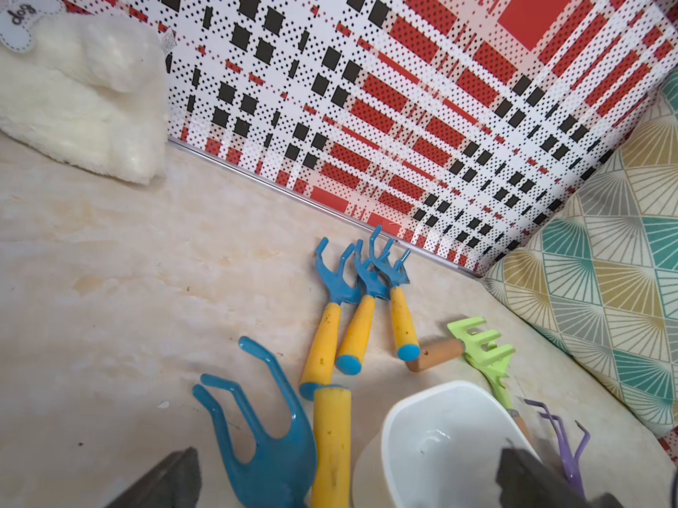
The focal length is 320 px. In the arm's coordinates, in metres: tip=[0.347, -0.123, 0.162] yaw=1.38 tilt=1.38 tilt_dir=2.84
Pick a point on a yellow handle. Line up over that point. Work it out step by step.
Yellow handle: pixel (332, 473)
Spot straight below the gripper: below the picture
Gap right in the picture ≈ 0.041 m
Gap up in the picture ≈ 0.039 m
Picture right, in the arm's axes = (cos(yaw), sin(yaw)) = (cos(1.38), sin(1.38)) = (0.190, 0.982)
Picture up, in the arm's axes = (-sin(yaw), cos(yaw)) = (-0.982, 0.190)
Move = gap right × picture right + gap up × picture up = 0.041 × (0.190, 0.982) + 0.039 × (-0.982, 0.190) = (-0.031, 0.048) m
Goal = tip + move = (0.347, -0.123) + (-0.031, 0.048) = (0.316, -0.075) m
Length of the move = √((-0.031)² + 0.048²) = 0.057 m
Lined up before moving (within 0.02 m)? 0.057 ≥ 0.02, so no
